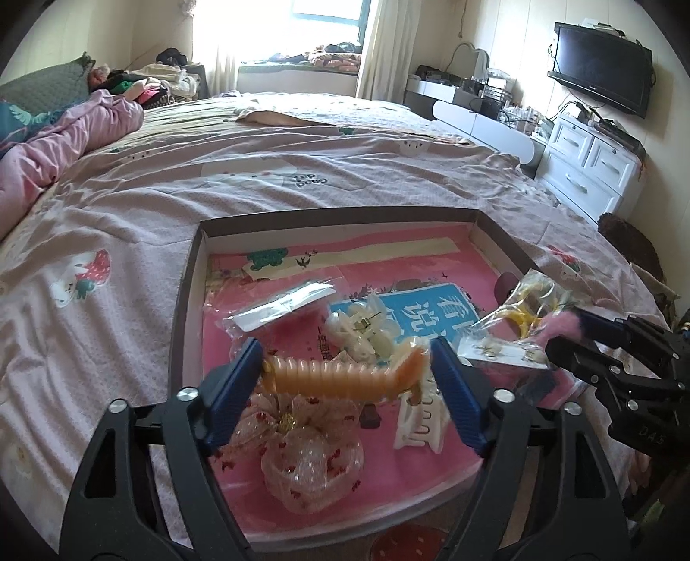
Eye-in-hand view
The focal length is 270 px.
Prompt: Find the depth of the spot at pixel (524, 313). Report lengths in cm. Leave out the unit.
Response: 17.2

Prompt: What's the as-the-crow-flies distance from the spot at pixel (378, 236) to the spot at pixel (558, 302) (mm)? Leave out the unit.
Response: 179

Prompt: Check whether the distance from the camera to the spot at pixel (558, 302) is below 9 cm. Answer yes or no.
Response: no

